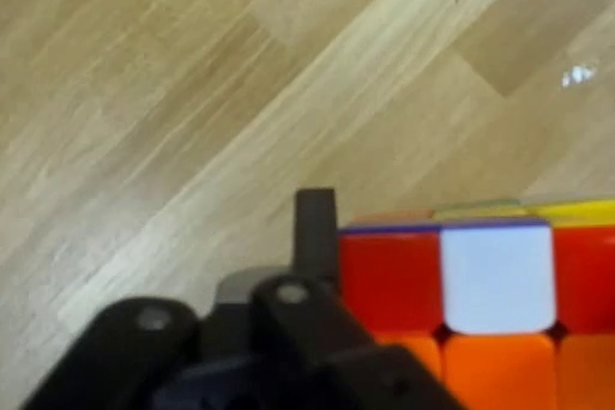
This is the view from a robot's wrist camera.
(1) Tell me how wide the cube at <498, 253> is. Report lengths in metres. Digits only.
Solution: 0.018
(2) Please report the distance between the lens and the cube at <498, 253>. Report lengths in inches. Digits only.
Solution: 5.7
